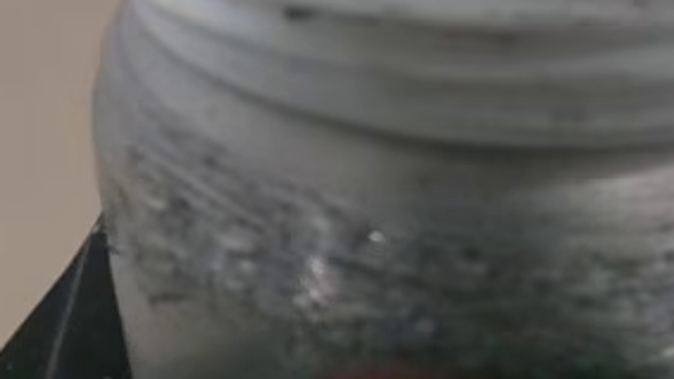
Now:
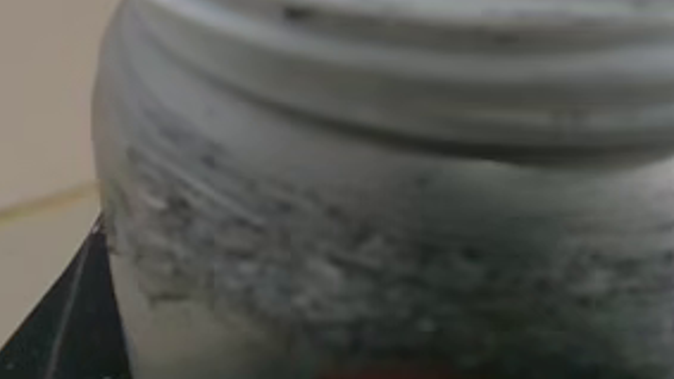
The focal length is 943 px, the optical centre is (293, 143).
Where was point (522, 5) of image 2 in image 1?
moved
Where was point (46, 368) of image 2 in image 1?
on the gripper
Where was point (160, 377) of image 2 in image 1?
on the gripper
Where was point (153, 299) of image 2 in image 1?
on the gripper
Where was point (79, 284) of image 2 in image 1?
on the gripper
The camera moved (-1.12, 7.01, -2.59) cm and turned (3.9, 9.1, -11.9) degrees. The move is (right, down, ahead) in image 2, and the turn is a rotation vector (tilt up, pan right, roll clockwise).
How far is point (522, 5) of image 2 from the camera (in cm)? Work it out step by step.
In image 1: it moved, so can't triangulate
Depth ≈ 5.3 cm
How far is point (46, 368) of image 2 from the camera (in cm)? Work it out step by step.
In image 1: it moves with the camera, so can't triangulate
Depth ≈ 6.6 cm
